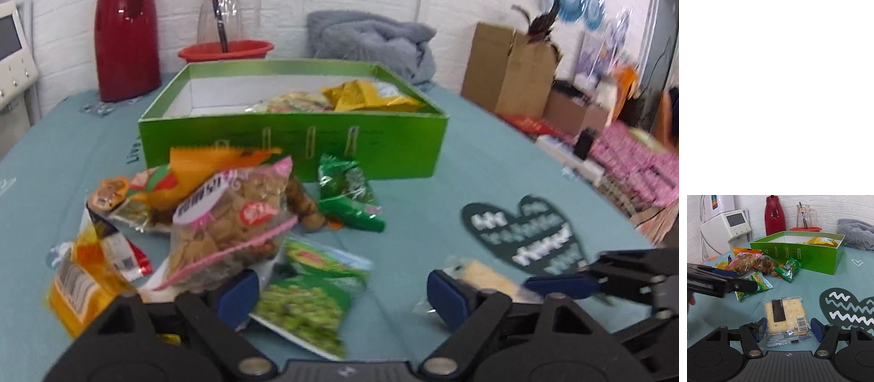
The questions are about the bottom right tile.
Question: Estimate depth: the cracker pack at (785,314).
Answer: around 0.142 m

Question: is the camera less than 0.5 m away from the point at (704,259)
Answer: nope

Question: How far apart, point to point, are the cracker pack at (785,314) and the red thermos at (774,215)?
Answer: around 0.653 m

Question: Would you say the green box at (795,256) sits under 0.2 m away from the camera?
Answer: nope

